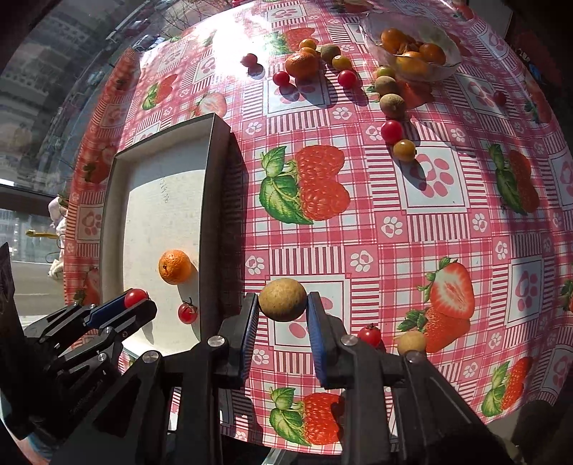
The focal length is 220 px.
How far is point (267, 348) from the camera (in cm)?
19.7
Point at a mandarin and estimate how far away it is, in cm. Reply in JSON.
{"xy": [302, 64], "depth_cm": 17.9}
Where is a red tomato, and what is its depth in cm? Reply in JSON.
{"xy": [369, 334], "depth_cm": 15.5}
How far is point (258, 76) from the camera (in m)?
0.23
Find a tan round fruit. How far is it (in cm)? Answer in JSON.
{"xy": [282, 300], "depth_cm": 10.8}
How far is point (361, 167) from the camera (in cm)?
18.2
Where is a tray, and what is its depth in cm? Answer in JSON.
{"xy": [161, 214], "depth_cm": 24.4}
